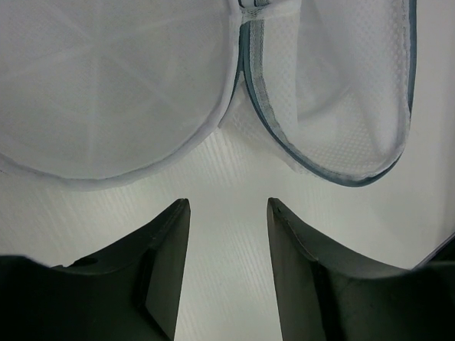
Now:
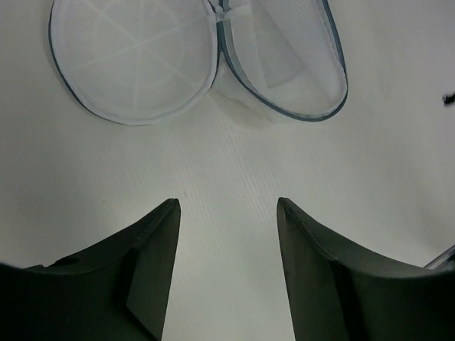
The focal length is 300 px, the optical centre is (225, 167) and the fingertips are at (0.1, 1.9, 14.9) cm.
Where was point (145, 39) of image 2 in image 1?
[108, 35]
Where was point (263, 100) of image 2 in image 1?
[290, 152]
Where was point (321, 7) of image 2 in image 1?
[405, 16]
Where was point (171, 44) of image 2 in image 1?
[155, 48]
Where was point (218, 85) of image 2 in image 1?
[228, 120]
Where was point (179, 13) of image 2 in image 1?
out of view
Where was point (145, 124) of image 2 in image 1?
[108, 187]
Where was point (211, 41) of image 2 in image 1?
[229, 59]
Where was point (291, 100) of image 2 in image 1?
[325, 143]
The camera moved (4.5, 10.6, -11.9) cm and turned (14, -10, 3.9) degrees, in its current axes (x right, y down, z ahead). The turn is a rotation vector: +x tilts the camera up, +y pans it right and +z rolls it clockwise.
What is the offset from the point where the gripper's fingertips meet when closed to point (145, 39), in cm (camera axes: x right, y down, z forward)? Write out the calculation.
Match in image 1: (108, 35)
Lens distortion: small
With the camera's turn undone = (108, 35) rotated by (-14, 10, -3.9) degrees = (166, 125)
Shift in y = 125 - 39 = 86 px
Pixels from centre = 125 - 167 = -42 px
Depth = (focal length * move down - pixels from centre * move ahead) / shift = (300 * 10.6 - (-42) * (-11.9)) / 86 = (3180 - 499.8) / 86 = 2680.2 / 86 = 31.2 cm
Right of the camera ≈ -8.3 cm
Down from the camera ≈ -13.5 cm
Offset = (right, down, depth) - fingertips = (-8.3, -13.5, 31.2) - (0.1, 1.9, 14.9) = (-8.4, -15.4, 16.3) cm
If I closed now, would that point be between the fingertips? no
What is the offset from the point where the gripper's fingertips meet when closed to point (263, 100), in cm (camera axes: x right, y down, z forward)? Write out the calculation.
Match in image 1: (290, 152)
Lens distortion: small
With the camera's turn undone = (290, 152) rotated by (-14, 10, -3.9) degrees = (351, 221)
Shift in y = 221 - 100 = 121 px
Pixels from centre = 221 - 167 = 54 px
Depth = (focal length * move down - pixels from centre * move ahead) / shift = (300 * 10.6 - 54 * (-11.9)) / 121 = (3180 - (-642.6)) / 121 = 3822.6 / 121 = 31.6 cm
Right of the camera = (x - centre x) * depth / focal length = (263 - 225) * 31.6 / 300 = 4.0 cm
Down from the camera = (y - centre y) * depth / focal length = (100 - 167) * 31.6 / 300 = -7.1 cm
Offset = (right, down, depth) - fingertips = (4.0, -7.1, 31.6) - (0.1, 1.9, 14.9) = (3.9, -9.0, 16.7) cm
If I closed now, would that point be between the fingertips? no
